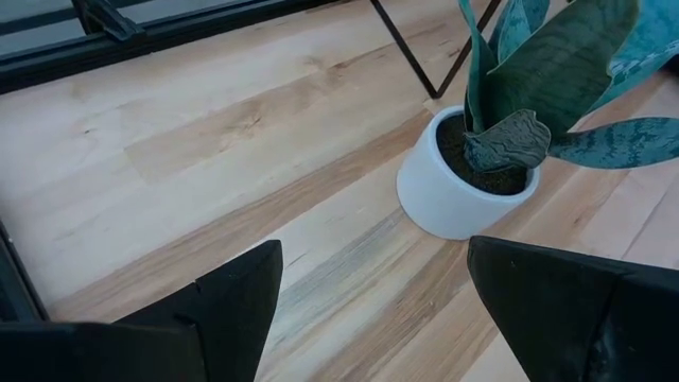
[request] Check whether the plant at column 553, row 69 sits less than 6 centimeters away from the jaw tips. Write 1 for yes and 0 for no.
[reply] 0
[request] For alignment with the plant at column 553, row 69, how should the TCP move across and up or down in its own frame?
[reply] 7.8 centimeters right, then 5.5 centimeters up
